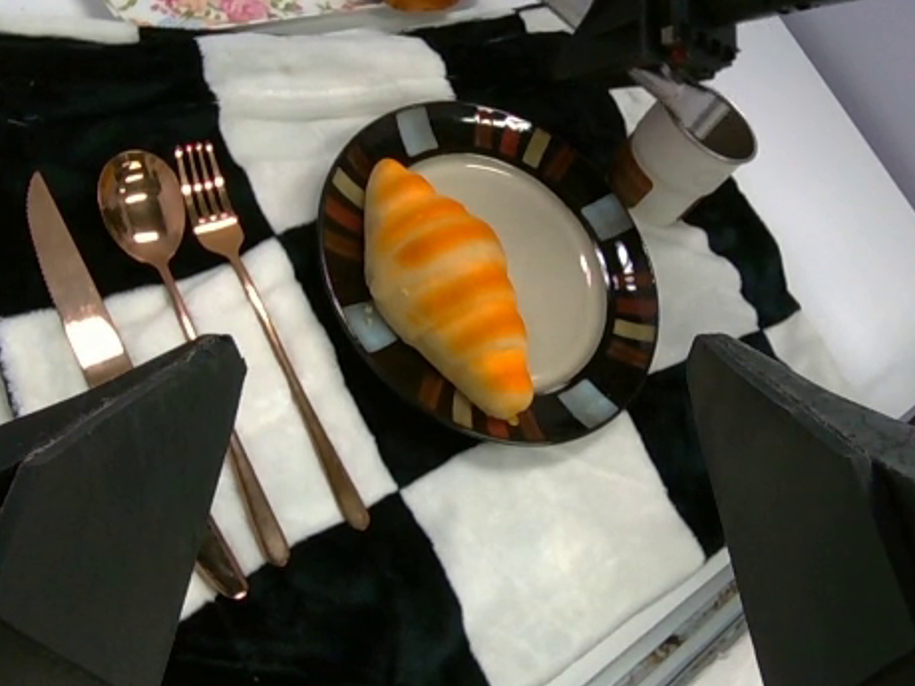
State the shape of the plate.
Round
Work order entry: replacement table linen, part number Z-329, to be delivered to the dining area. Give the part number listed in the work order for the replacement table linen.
Z-329
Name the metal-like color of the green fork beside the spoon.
The fork isn't green; it is a shiny copper or rose-gold color.
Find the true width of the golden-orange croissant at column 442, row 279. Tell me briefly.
7 cm, roughly.
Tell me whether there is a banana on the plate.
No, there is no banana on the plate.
